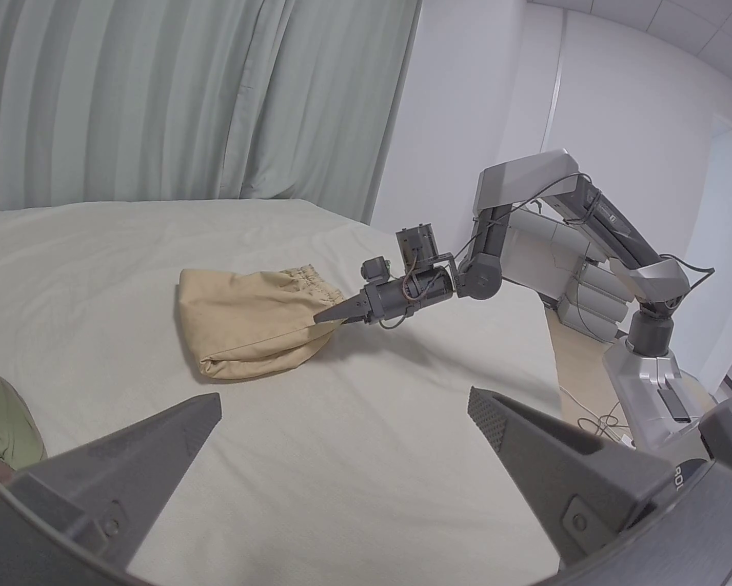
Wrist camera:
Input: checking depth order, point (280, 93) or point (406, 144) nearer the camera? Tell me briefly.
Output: The nearer one is point (280, 93).
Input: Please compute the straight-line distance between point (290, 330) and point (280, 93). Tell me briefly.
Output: My estimate is 134.5 centimetres.
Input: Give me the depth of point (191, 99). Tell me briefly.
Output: Looks like 79.3 centimetres.
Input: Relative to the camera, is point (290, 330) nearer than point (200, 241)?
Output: Yes.
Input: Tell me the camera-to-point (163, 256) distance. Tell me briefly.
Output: Its depth is about 50.5 centimetres.
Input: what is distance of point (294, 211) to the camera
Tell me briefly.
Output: 124.9 centimetres, roughly.
